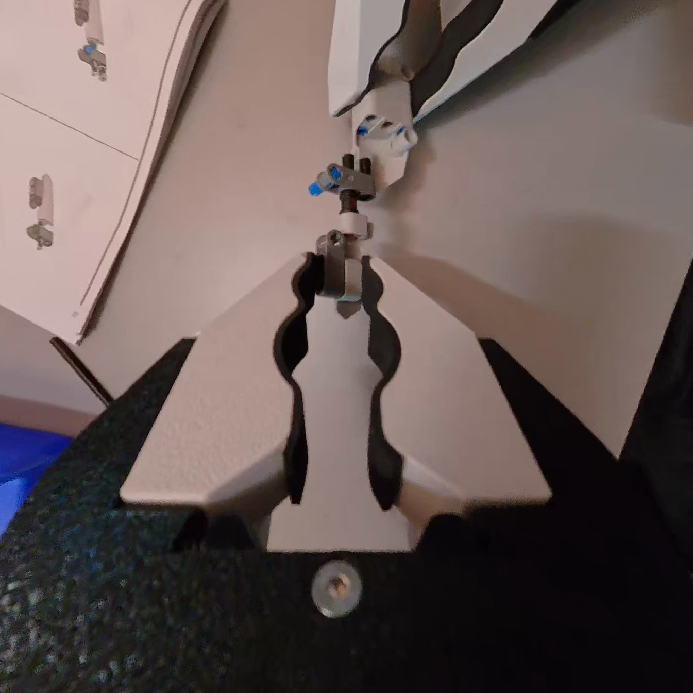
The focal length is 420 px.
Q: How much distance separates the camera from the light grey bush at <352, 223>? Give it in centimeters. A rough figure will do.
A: 14 cm
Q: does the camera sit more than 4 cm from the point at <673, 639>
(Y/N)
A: Y
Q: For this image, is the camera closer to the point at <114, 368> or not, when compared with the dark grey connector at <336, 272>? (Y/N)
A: N
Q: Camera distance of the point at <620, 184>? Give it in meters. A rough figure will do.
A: 0.19 m
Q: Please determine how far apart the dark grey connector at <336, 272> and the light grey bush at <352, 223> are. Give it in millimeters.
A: 20 mm
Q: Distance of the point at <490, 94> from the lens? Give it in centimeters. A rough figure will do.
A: 18 cm
